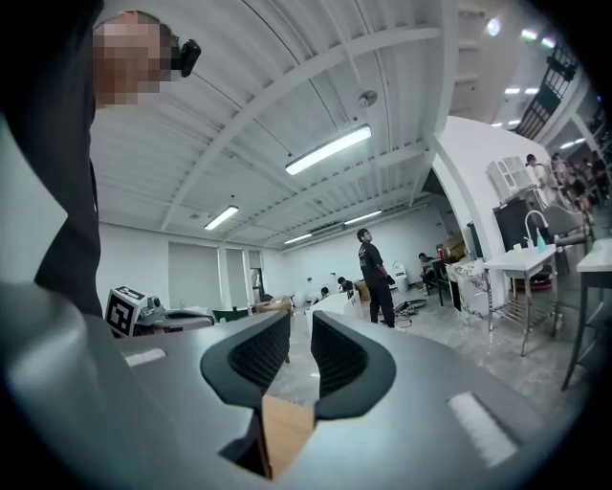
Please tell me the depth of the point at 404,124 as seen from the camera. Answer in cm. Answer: 154.3 cm
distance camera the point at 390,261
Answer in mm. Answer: 4451 mm
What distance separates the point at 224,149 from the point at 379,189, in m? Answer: 3.280 m
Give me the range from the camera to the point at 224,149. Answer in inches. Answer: 62.0 in
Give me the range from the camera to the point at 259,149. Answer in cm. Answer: 174.1 cm
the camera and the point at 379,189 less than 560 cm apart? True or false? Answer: true
